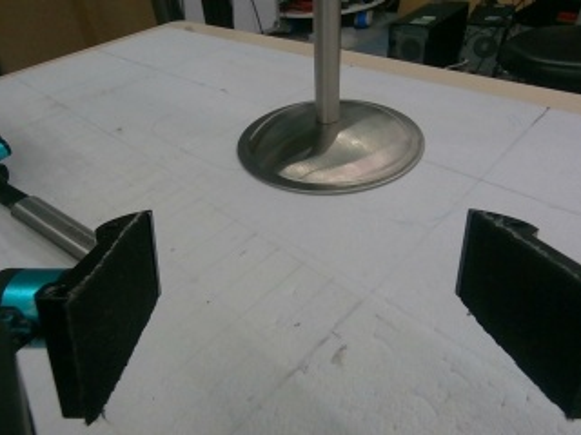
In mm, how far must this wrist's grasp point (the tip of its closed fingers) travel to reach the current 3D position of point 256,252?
119

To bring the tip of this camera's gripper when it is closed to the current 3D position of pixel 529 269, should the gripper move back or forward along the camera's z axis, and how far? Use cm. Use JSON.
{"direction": "back", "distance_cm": 3.0}

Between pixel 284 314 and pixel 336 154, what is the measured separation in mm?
139

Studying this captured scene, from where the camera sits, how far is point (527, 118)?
1.056ft

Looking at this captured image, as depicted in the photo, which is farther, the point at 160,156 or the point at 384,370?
the point at 160,156

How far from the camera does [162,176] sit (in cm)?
30.1

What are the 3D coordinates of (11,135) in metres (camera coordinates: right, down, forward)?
(-0.285, -0.085, 0.384)

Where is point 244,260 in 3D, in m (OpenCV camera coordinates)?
(-0.027, 0.024, 0.225)

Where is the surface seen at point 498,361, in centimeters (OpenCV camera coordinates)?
(8.6, 6.0, 16.9)

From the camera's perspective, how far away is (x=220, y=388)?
167 mm

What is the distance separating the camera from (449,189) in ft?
0.857

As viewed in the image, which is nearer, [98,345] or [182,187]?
[98,345]

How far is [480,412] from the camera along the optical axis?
15.4 cm

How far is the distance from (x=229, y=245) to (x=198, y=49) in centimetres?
41.3

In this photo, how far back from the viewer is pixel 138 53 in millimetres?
566

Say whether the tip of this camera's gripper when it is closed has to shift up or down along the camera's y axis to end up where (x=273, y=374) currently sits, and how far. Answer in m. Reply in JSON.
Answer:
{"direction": "down", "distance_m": 0.062}

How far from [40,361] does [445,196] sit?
245 mm

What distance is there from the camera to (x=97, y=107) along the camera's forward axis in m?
0.420

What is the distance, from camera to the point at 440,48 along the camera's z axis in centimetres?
154.4

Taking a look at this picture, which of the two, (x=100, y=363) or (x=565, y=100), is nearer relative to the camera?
(x=100, y=363)

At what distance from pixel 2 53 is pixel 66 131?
1.221 m

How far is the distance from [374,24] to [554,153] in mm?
2594

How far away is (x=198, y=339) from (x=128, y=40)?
60.3 centimetres

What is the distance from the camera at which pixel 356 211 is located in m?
0.251

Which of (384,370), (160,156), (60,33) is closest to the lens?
(384,370)

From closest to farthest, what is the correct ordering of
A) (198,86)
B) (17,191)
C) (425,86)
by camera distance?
(17,191) < (425,86) < (198,86)

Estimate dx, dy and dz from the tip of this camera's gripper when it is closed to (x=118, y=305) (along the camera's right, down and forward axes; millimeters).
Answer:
(-37, 12, -34)
